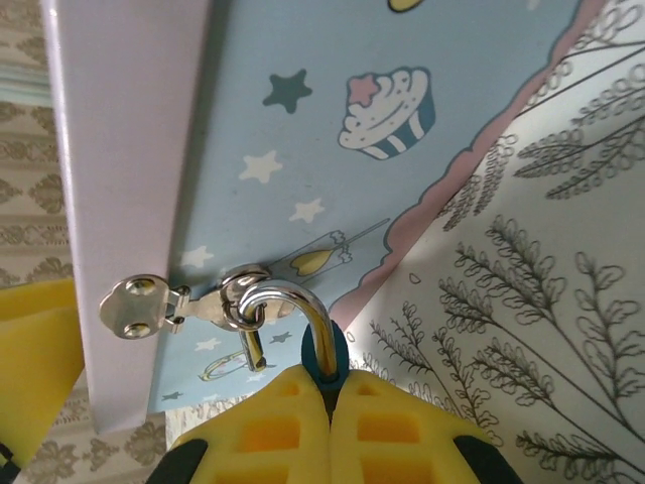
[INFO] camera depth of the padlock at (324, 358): 9.1 centimetres
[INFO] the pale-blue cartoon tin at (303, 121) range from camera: 6.4 centimetres
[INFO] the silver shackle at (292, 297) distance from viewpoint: 8.8 centimetres
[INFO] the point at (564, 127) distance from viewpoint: 6.7 centimetres
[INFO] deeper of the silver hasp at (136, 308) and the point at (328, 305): The point at (328, 305)
